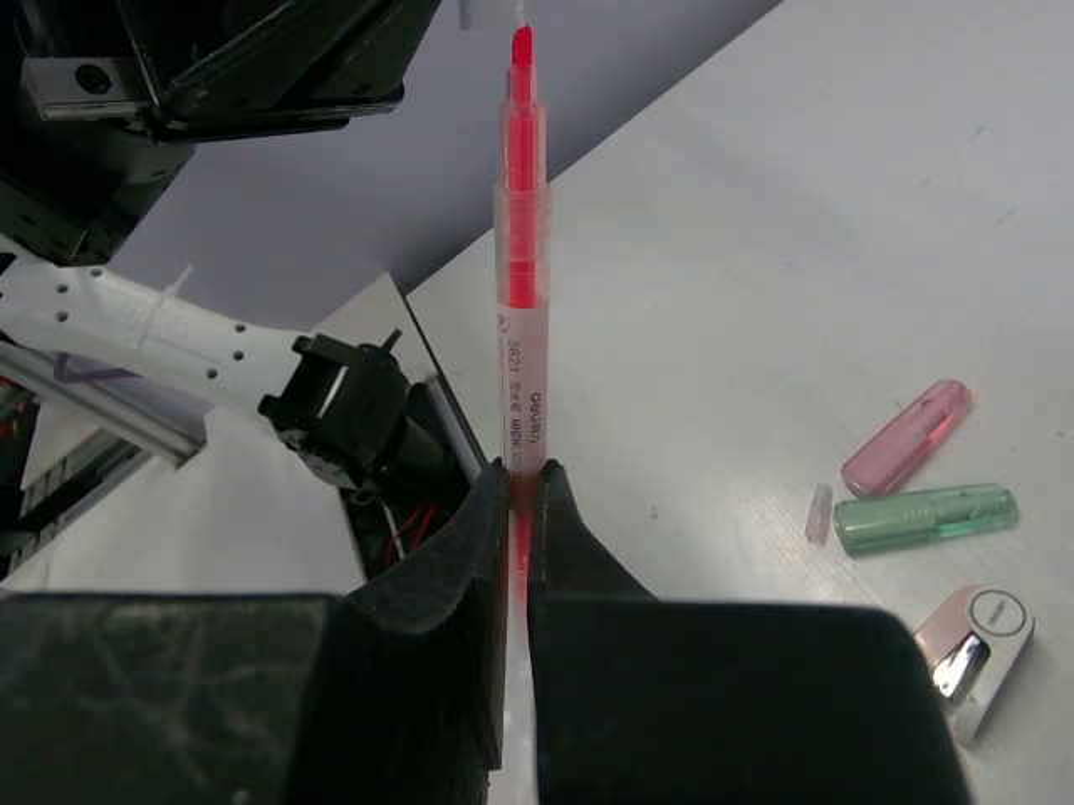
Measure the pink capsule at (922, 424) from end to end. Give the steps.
Physical span ≈ 8.7 cm
Opposite edges: (854, 493), (962, 385)
Span in pixels = √((962 − 854)² + (493 − 385)²) = 153 px
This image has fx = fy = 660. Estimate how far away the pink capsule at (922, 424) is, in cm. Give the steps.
Distance = focal length × physical span / span in pixels = 660 × 8.7 / 153 = 37.5 cm
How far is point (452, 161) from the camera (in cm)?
68.7
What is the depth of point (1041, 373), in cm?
35.8
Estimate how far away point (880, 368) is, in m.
0.40
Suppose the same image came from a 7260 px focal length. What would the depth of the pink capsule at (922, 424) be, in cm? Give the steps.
Distance = focal length × physical span / span in pixels = 7260 × 8.7 / 153 = 412.8 cm
